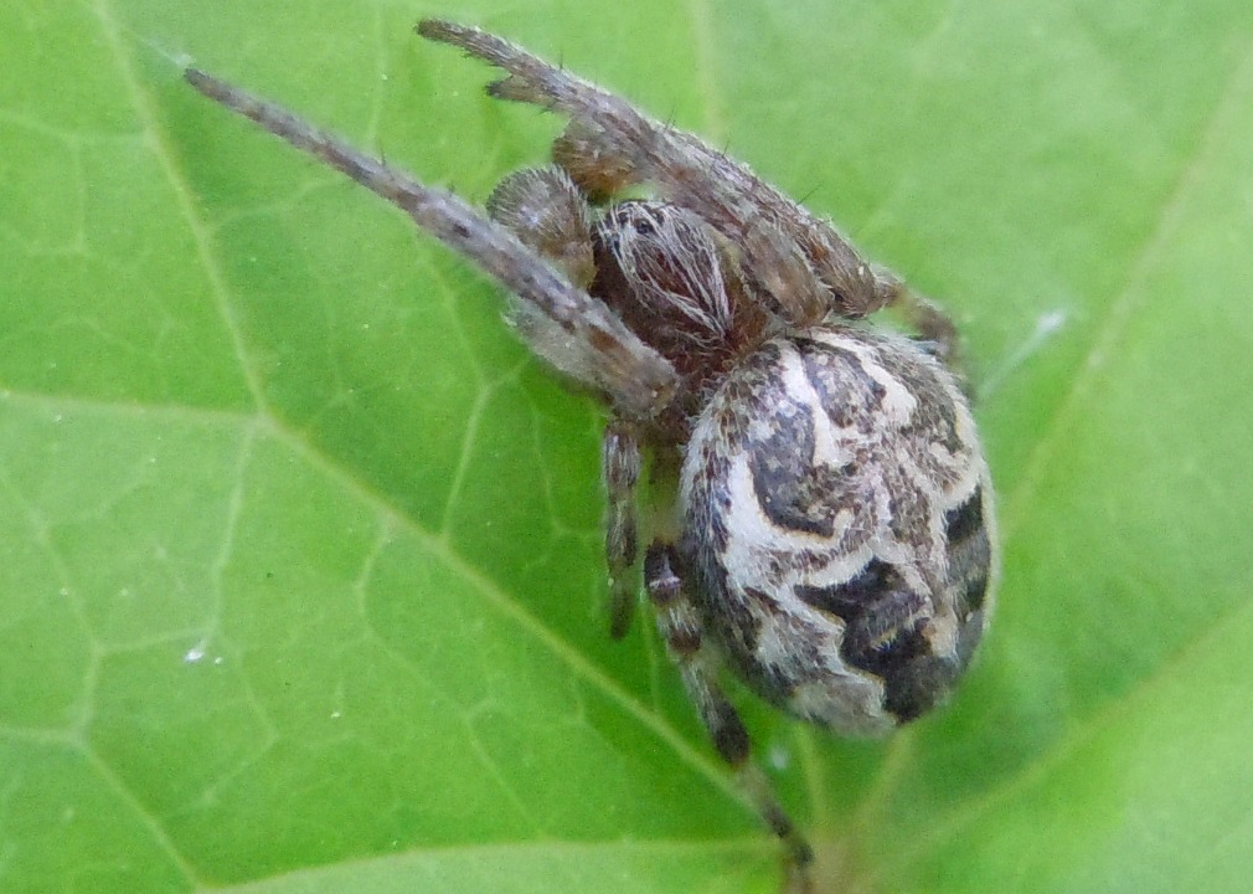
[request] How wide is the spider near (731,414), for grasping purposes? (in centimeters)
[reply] 0.6 cm
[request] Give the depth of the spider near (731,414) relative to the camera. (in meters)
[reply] 0.029 m
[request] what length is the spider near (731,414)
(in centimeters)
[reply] 1.4 cm
